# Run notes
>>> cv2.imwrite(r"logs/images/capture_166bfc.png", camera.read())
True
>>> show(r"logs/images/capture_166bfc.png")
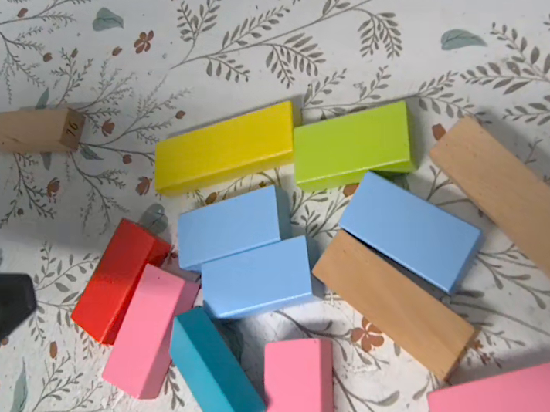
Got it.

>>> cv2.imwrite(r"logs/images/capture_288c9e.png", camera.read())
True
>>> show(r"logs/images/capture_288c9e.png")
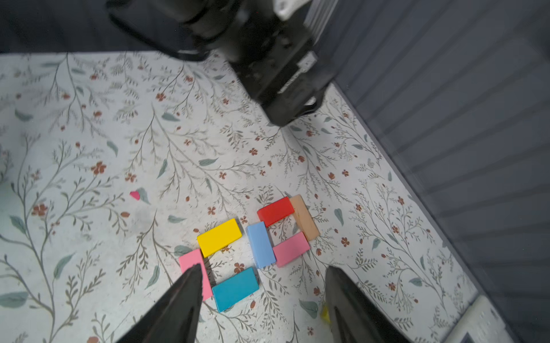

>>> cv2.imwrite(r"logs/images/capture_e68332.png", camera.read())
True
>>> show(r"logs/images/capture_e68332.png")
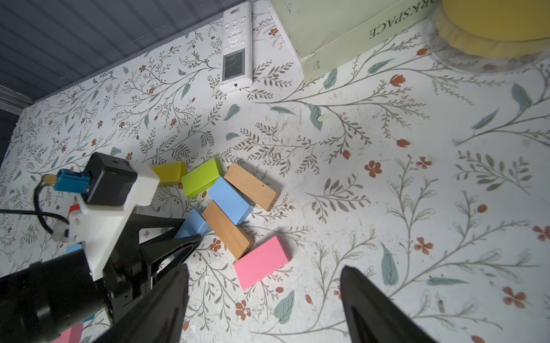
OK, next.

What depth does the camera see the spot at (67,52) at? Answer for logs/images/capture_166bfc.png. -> 40.5 centimetres or so.
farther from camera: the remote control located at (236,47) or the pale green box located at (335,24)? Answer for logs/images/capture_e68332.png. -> The remote control is deeper.
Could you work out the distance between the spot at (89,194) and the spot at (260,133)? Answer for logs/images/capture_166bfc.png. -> About 13.3 centimetres, straight-line.
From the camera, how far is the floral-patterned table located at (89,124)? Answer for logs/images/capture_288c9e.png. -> 31.4 centimetres or so.
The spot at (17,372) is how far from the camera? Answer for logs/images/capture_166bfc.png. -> Close to 33.7 centimetres.
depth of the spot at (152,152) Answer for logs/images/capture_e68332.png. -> 34.1 centimetres from the camera.
